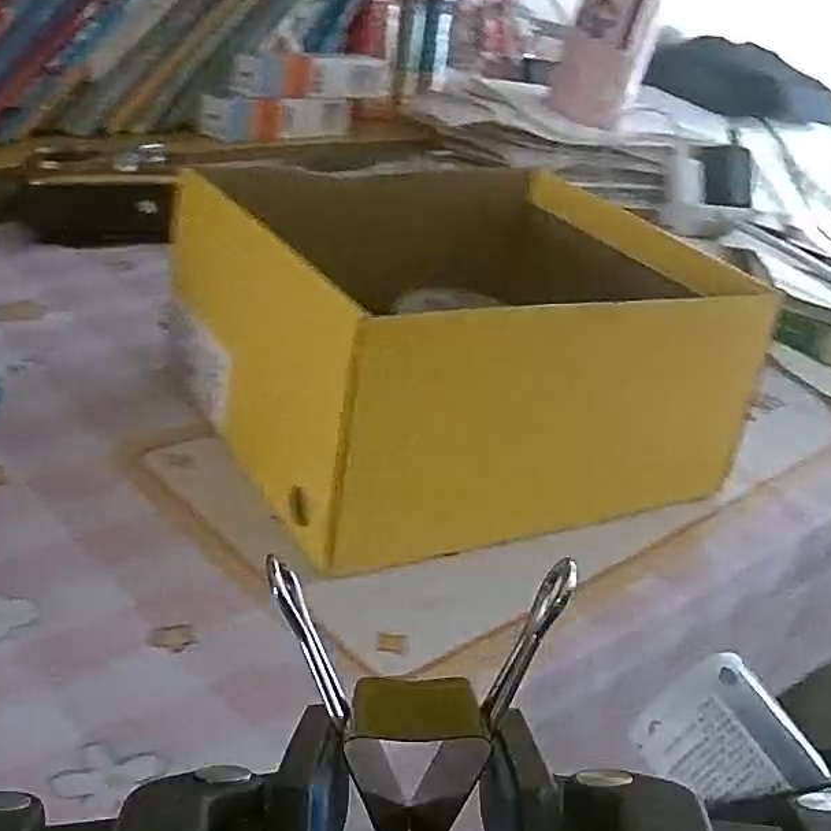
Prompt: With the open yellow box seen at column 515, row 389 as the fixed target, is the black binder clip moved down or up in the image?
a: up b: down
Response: a

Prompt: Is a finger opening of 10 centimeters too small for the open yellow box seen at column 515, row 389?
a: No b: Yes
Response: b

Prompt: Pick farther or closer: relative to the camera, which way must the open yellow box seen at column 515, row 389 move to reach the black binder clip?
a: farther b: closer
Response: b

